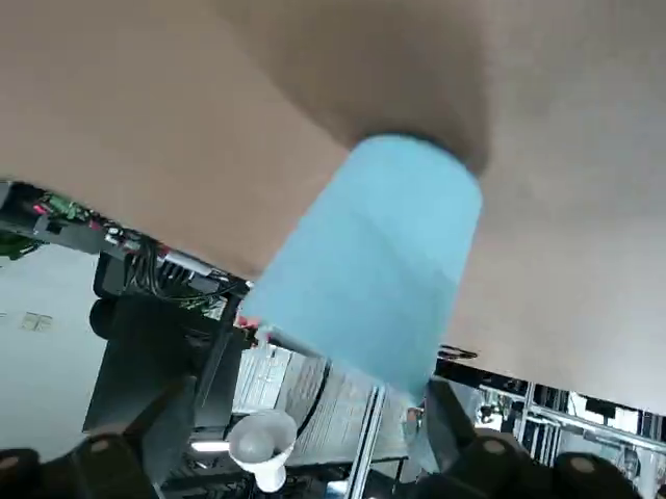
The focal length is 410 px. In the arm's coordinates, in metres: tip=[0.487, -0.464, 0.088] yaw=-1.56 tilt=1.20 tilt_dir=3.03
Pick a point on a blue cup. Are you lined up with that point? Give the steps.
Blue cup: at (375, 251)
Where the gripper would land, going straight down: (383, 160)
Gap right in the image ≈ 0.008 m
Gap up in the image ≈ 0.039 m, ignoring height (the point only appears below the landing spot because of the viewpoint)
Image right, in the arm's axes = (cos(yaw), sin(yaw)) = (cos(-1.56), sin(-1.56)) = (0.011, -1.000)
Image up, in the arm's axes = (-sin(yaw), cos(yaw)) = (1.000, 0.011)
Move = gap right × image right + gap up × image up = 0.008 × (0.011, -1.000) + 0.039 × (1.000, 0.011) = (0.039, -0.008) m
Goal = tip + move = (0.487, -0.464) + (0.039, -0.008) = (0.526, -0.472) m
Length of the move = √(0.039² + (-0.008)²) = 0.040 m
Lined up (within 0.02 m)? 0.040 ≥ 0.02, so no
